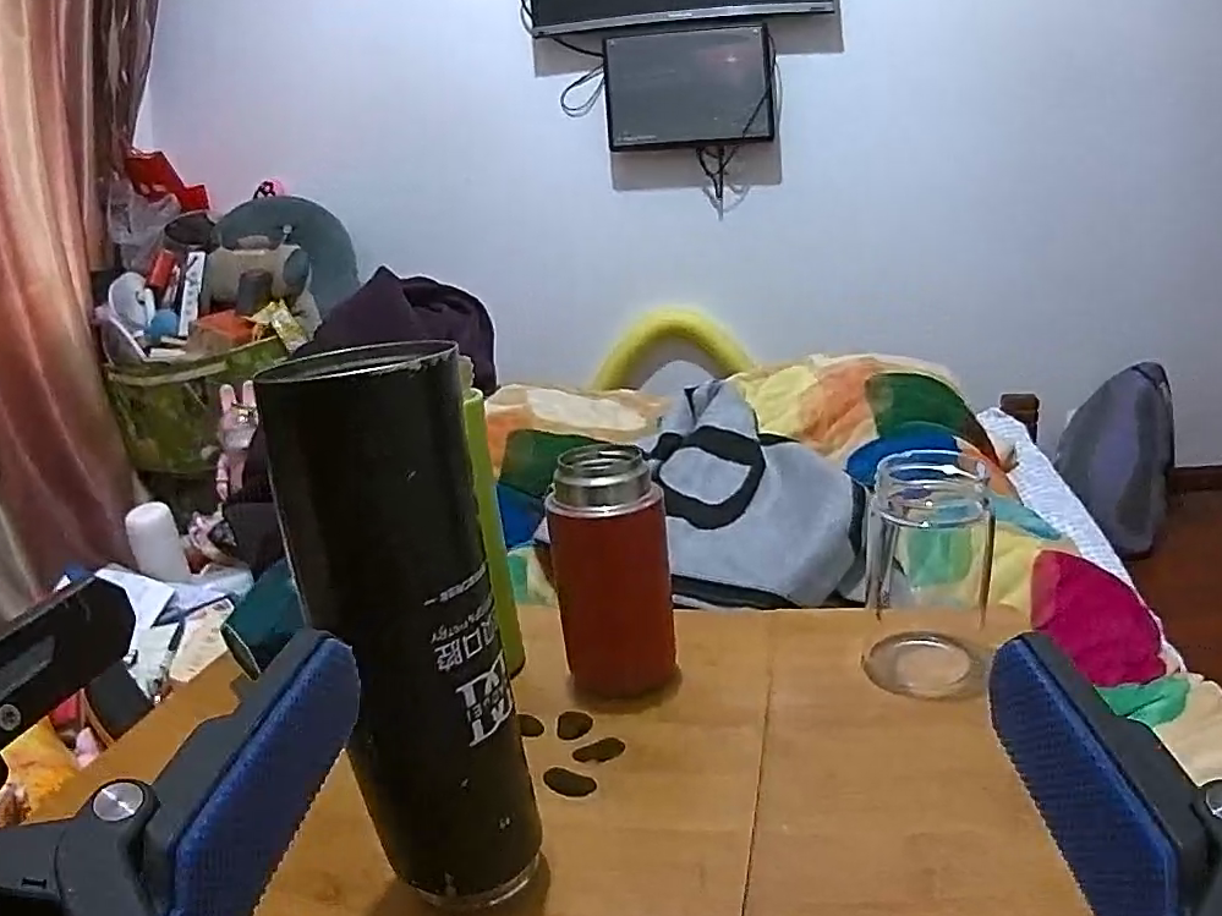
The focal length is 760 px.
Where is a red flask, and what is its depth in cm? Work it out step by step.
Location: (612, 572)
Edge pixels: (551, 577), (669, 566)
Apparent size = √((669 - 551)² + (577 - 566)²) = 119 px
True size ≈ 6.1 cm
Depth = focal length · true size / apparent size = 760 · 6.1 / 119 = 39.0 cm
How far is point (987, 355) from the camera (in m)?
1.840
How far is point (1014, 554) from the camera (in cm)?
63.3
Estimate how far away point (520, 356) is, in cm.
202.3
